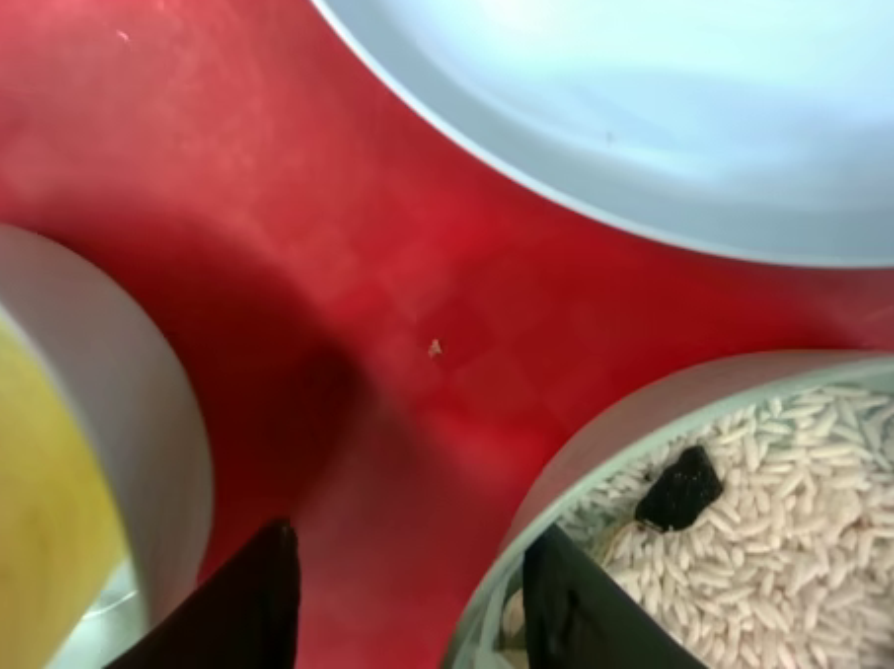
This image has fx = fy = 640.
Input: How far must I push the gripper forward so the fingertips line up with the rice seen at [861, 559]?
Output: 0.016 metres from the fingertips.
